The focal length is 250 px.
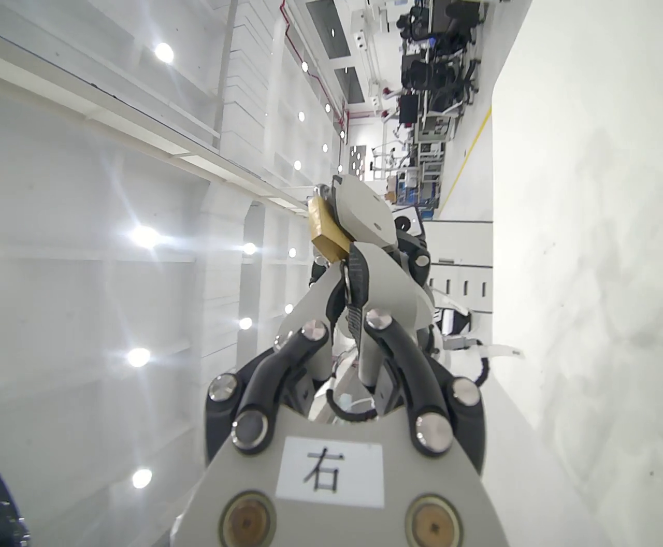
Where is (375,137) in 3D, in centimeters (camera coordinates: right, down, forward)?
(101.8, -300.8, 627.6)

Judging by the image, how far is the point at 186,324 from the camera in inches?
130.23

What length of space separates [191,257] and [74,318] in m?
1.42

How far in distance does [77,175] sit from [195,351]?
2452mm

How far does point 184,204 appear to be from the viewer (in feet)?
10.76

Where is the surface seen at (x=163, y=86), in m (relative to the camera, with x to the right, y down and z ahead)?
(-2.212, -2.172, 3.024)

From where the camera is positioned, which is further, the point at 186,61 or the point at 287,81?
the point at 287,81

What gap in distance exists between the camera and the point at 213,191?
3.60m

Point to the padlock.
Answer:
[324, 231]

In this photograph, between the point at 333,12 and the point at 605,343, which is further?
the point at 333,12

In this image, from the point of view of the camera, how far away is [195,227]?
11.211ft

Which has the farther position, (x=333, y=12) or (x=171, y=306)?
(x=333, y=12)

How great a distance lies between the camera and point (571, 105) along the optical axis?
267mm

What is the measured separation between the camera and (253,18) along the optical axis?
150.49 inches

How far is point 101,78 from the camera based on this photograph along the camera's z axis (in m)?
2.32

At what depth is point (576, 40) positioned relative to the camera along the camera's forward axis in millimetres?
244

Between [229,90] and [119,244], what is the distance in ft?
9.06

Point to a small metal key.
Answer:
(346, 274)

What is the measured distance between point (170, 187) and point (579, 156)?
3777mm
